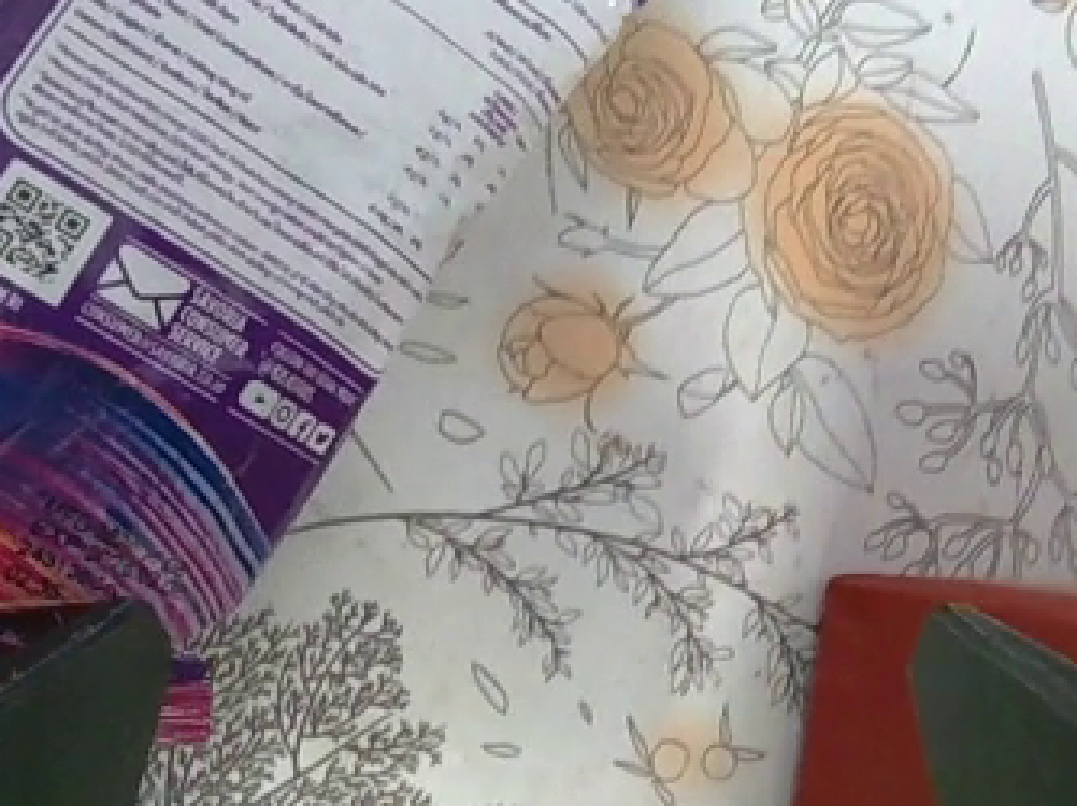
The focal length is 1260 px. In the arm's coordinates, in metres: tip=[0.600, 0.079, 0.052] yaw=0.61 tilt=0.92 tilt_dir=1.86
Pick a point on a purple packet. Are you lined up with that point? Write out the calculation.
Purple packet: pixel (14, 72)
Spot straight below the gripper: (438, 598)
Gap right in the image ≈ -0.057 m
Gap up in the image ≈ 0.062 m
Image right, in the arm's axes = (cos(yaw), sin(yaw)) = (cos(0.61), sin(0.61)) = (0.820, 0.573)
Image up, in the arm's axes = (-sin(yaw), cos(yaw)) = (-0.573, 0.820)
Move = gap right · image right + gap up · image up = -0.057 · (0.820, 0.573) + 0.062 · (-0.573, 0.820) = (-0.082, 0.018) m
Target = tip + move = (0.600, 0.079) + (-0.082, 0.018) = (0.518, 0.097) m
Length of the move = √((-0.082)² + 0.018²) = 0.084 m
Lined up (within 0.02 m)? 0.084 ≥ 0.02, so no
